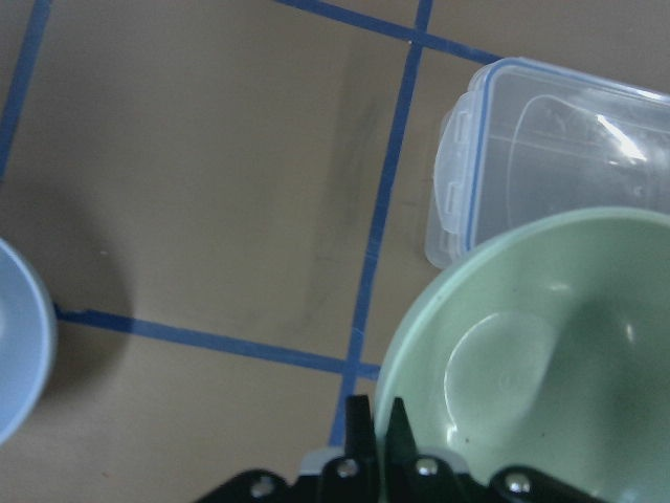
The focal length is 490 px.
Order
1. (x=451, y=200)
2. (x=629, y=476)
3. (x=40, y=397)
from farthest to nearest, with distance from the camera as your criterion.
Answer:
1. (x=40, y=397)
2. (x=451, y=200)
3. (x=629, y=476)

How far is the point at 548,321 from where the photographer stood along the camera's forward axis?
195 mm

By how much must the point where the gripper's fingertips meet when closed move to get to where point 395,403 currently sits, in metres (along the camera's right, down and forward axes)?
(0.006, -0.011, -0.011)

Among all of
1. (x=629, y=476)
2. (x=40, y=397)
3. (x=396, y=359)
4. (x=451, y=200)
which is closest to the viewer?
(x=396, y=359)

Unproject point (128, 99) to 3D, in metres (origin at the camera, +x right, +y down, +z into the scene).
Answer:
(-0.137, -0.100, 0.318)

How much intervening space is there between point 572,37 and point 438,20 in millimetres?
108

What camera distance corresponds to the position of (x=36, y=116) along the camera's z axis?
309 mm

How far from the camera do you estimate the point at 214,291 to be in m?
0.323

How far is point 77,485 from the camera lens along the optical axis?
305 millimetres

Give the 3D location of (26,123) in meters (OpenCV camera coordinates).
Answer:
(-0.197, -0.081, 0.307)

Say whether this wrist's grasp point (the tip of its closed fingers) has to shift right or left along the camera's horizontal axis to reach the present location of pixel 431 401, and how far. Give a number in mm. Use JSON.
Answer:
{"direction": "right", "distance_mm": 25}

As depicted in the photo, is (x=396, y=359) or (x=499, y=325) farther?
(x=499, y=325)

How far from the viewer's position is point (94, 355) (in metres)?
0.309

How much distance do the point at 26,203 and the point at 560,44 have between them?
1.292 ft

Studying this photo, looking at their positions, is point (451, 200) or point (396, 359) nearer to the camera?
point (396, 359)

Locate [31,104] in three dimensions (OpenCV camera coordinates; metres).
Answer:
(-0.194, -0.094, 0.308)

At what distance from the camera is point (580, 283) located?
0.595 ft

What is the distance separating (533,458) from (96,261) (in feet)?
0.890

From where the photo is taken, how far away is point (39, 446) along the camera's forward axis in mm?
302

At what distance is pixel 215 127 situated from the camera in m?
0.327

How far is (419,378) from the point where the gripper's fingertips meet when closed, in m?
0.031

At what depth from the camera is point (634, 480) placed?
0.186 m

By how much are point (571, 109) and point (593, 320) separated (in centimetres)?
21.1

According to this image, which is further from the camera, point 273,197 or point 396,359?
point 273,197

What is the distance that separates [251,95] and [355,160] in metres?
0.083

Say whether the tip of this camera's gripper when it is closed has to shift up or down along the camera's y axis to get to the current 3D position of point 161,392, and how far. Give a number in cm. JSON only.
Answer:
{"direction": "down", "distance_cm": 3.3}

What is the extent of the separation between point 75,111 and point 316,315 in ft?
0.674
